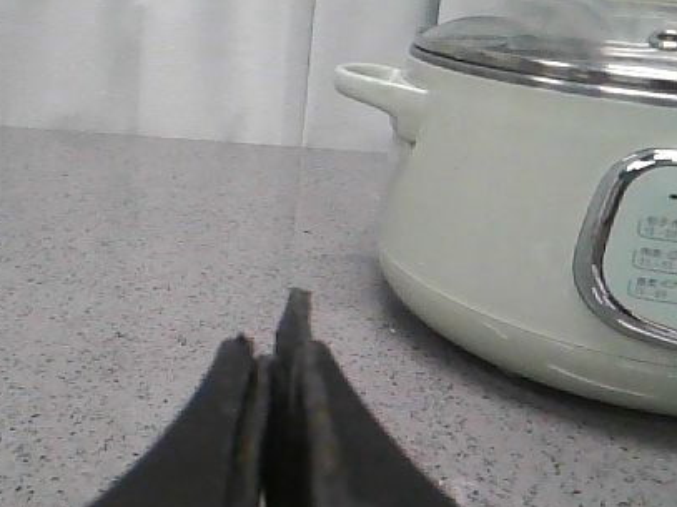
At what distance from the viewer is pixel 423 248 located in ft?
1.211

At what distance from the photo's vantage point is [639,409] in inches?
13.46

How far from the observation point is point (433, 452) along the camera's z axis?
309 mm

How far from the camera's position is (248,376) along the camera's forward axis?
112mm

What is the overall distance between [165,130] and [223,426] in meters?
0.707

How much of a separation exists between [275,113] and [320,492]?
713mm

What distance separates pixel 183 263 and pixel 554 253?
0.730ft

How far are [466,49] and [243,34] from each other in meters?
0.437

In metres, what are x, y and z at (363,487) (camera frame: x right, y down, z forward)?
(0.002, 0.022, 0.079)

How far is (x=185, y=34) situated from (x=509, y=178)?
0.491 meters

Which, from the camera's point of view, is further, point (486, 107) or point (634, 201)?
point (486, 107)

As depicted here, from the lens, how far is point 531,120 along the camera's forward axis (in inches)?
12.55

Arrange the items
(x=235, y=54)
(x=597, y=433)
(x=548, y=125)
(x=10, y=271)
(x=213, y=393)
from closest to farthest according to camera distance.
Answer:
1. (x=213, y=393)
2. (x=548, y=125)
3. (x=597, y=433)
4. (x=10, y=271)
5. (x=235, y=54)

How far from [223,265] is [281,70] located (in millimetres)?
339

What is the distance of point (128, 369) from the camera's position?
342mm

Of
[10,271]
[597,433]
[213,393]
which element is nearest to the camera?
[213,393]

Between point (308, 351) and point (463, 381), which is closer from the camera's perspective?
point (308, 351)

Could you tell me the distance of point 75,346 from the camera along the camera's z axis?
357mm

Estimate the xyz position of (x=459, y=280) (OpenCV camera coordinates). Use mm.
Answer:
(51, 11, 352)

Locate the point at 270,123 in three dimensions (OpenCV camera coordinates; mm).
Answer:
(-65, -125, 776)

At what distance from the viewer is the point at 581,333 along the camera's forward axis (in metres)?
0.324

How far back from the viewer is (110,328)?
14.82 inches
